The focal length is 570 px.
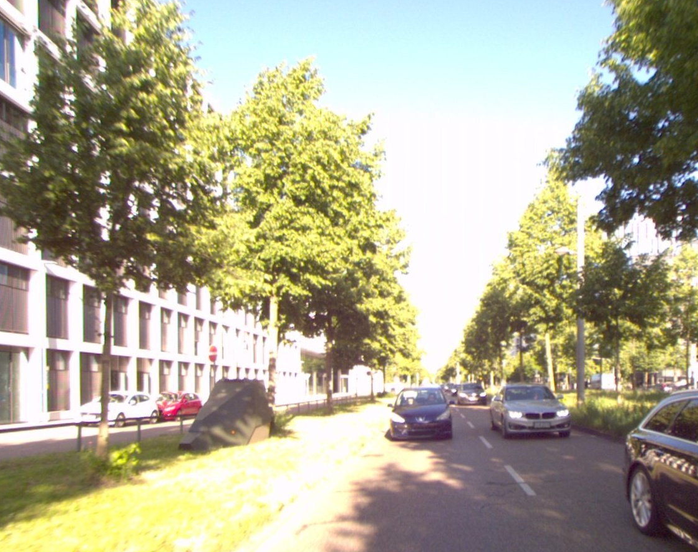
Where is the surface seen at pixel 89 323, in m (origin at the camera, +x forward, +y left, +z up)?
(31.43, 12.96, -2.70)

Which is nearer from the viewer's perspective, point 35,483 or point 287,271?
point 35,483

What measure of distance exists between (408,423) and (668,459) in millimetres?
10788

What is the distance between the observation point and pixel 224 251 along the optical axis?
9256 mm

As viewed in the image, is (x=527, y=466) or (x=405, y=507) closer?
(x=405, y=507)

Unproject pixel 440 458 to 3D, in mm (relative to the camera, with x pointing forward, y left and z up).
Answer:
(11819, -2024, -3947)

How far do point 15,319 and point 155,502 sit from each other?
72.5 feet

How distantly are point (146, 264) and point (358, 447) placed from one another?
727 cm

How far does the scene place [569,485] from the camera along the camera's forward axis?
8029mm

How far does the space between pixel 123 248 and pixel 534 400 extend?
12.0 m

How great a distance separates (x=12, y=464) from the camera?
1249 centimetres

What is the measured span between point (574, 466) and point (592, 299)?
8.23 m

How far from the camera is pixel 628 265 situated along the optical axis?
55.6 ft

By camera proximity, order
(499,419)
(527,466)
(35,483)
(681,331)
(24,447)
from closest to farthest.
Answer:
(35,483) < (527,466) < (499,419) < (24,447) < (681,331)

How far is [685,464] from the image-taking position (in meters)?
4.08

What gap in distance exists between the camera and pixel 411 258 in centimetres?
2873

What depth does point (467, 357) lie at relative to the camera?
74138 millimetres

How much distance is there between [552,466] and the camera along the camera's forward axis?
995 centimetres

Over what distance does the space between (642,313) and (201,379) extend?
115 feet

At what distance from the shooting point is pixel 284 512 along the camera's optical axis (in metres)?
6.87

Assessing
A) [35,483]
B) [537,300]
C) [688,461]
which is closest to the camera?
[688,461]

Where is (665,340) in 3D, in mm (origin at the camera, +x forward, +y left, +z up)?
(36718, -22116, -4226)

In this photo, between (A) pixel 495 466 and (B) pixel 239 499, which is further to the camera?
(A) pixel 495 466
